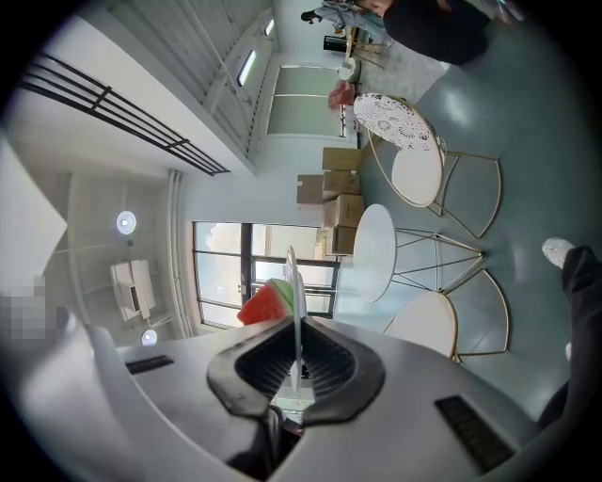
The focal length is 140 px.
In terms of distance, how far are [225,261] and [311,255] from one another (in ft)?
7.960

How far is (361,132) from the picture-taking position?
290.2 centimetres

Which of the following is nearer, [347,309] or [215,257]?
[347,309]

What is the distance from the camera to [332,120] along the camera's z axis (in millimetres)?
3106

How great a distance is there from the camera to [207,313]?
3.930 m

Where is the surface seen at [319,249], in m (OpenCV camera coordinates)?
(0.473, 0.084, 3.632)

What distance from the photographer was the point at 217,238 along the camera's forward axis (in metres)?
3.690

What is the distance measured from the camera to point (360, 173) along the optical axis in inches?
99.96

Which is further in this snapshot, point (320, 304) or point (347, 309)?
point (320, 304)

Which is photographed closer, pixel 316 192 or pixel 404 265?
pixel 404 265

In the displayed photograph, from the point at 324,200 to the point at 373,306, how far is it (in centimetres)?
224.7

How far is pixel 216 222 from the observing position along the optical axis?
342.9 cm

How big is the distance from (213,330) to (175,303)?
4.704 ft

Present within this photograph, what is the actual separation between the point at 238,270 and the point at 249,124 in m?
3.905

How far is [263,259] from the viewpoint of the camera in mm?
3676

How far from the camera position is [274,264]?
3707mm

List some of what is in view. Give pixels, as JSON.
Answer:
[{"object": "slice", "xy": [266, 303]}, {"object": "plate", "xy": [293, 282]}]

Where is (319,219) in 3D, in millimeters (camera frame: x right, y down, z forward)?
(437, -618, 3328)
